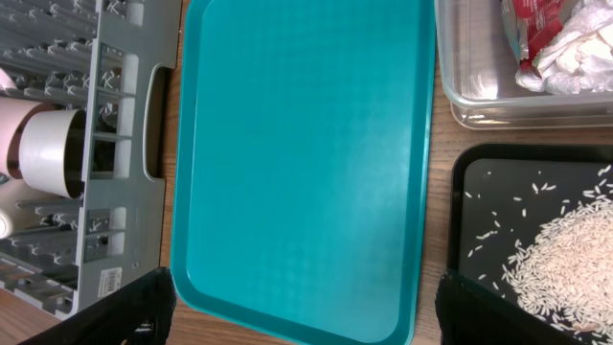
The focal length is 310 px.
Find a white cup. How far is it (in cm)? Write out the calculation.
Position in the image: (54, 132)
Endpoints: (50, 192), (52, 112)
Span in pixels = sqrt((52 - 50)**2 + (192 - 112)**2) = 80 px
Real span ~ 9.8 cm
Distance from the camera = focal length * real span / span in pixels = 310 * 9.8 / 80 = 38.0 cm
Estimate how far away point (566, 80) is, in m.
0.187
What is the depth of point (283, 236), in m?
0.349
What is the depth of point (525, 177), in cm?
25.3
